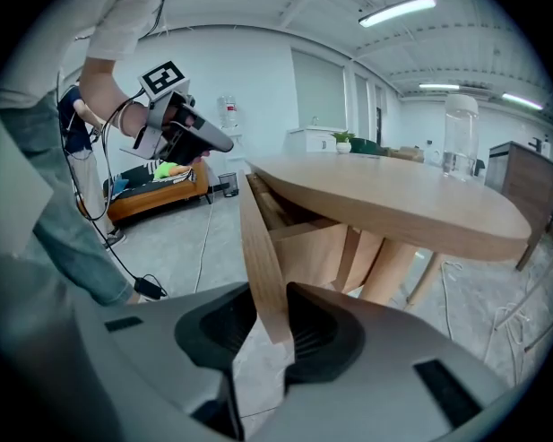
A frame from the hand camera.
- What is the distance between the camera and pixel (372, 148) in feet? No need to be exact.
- 7 feet
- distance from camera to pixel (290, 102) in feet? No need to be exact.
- 6 feet
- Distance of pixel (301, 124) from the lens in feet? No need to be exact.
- 7 feet
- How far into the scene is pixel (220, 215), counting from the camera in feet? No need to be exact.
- 4 feet
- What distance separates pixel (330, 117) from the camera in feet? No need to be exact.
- 8 feet
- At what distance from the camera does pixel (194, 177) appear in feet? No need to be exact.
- 4 feet
